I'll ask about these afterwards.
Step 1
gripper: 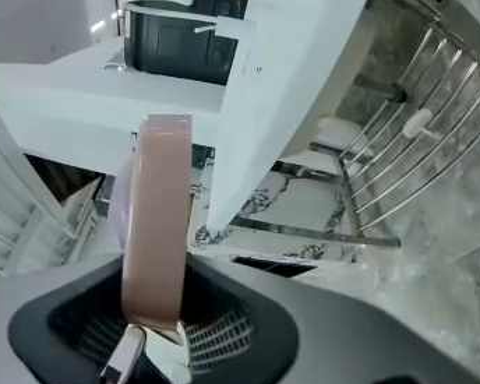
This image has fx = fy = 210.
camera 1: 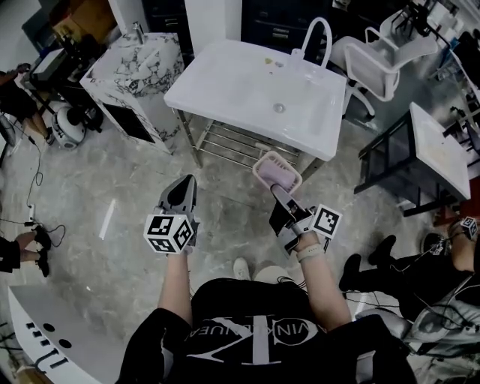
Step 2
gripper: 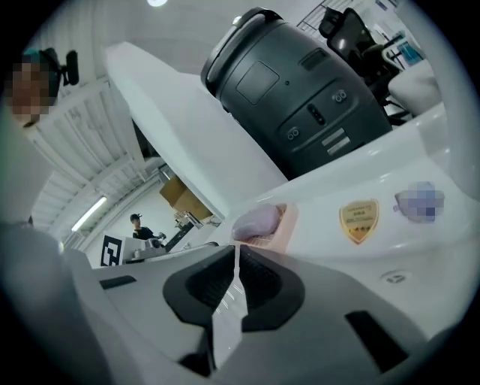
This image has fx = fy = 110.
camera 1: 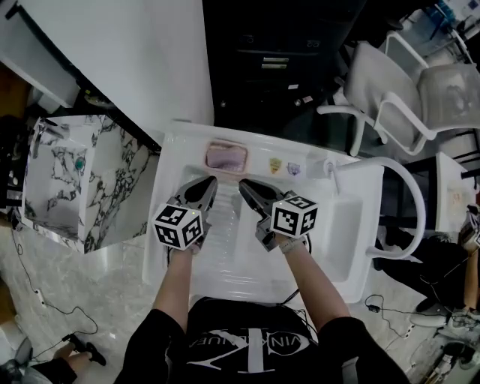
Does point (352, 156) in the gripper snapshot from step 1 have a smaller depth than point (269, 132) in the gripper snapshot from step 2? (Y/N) N
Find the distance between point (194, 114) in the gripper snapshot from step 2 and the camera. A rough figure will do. about 34 centimetres
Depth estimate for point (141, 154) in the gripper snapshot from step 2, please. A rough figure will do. about 200 centimetres
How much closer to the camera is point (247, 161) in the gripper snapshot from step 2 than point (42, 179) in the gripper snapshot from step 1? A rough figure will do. 156 centimetres
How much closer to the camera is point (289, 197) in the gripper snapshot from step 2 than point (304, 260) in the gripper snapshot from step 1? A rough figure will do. 86 centimetres
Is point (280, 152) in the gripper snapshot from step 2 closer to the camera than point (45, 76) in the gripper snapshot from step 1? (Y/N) Y
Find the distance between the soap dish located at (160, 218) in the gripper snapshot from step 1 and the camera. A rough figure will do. about 8 centimetres
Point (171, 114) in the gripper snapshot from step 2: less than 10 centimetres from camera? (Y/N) N
